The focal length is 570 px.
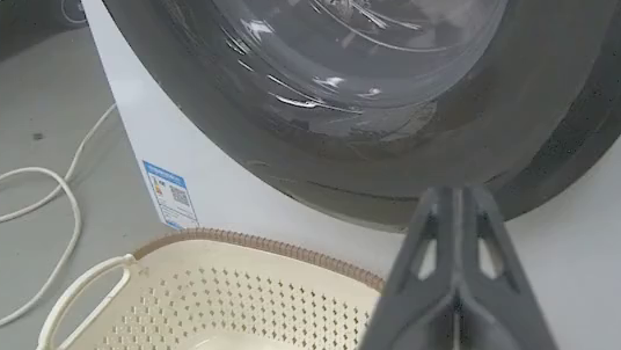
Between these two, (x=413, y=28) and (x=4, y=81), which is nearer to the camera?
(x=413, y=28)

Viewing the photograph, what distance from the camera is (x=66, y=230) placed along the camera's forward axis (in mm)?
884

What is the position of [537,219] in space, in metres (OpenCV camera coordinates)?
(0.176, 0.036, 0.421)

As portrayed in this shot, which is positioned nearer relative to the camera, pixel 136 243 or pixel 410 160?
pixel 410 160

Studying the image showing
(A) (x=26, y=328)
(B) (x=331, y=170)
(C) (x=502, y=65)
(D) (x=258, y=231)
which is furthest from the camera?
(A) (x=26, y=328)

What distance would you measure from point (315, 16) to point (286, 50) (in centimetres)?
4.0

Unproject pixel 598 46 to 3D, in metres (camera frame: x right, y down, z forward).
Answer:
(0.148, -0.067, 0.271)

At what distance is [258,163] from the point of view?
53.0 centimetres

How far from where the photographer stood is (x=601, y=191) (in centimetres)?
36.9

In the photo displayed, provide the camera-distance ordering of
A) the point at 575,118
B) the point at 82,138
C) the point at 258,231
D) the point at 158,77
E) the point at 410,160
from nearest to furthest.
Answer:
the point at 575,118 → the point at 410,160 → the point at 158,77 → the point at 258,231 → the point at 82,138

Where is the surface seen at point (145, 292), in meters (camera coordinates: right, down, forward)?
(-0.165, 0.121, 0.632)

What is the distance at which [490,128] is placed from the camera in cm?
35.2

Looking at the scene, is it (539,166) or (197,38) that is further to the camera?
(197,38)

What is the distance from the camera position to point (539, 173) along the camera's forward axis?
0.34 metres

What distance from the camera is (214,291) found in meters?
0.67

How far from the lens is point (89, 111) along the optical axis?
112.5 cm

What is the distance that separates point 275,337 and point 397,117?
14.02 inches

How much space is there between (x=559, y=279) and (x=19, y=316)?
645 millimetres

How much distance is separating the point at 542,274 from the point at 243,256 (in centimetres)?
31.3

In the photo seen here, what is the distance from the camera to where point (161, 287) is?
0.64 m

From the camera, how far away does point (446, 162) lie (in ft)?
1.28

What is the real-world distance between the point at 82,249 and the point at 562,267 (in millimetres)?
654

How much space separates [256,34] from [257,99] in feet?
0.21
